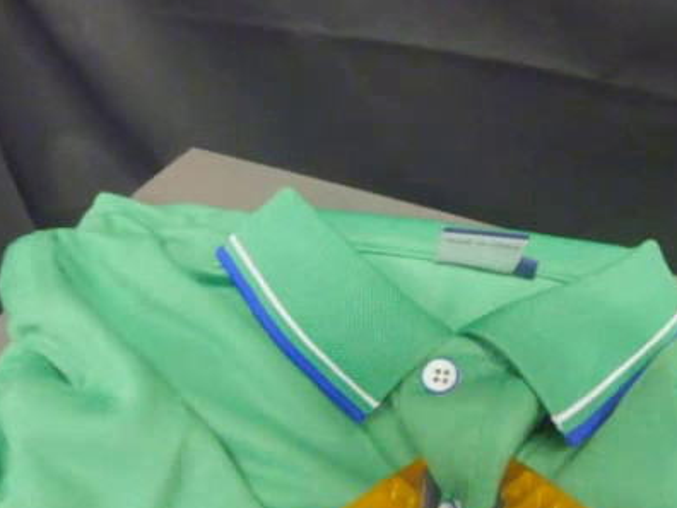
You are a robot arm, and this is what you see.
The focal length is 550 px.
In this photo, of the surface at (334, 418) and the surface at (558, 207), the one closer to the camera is the surface at (334, 418).
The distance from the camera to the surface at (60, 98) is 0.71 metres.
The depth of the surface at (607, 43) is 0.40 metres.
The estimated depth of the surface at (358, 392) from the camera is 0.15 metres.
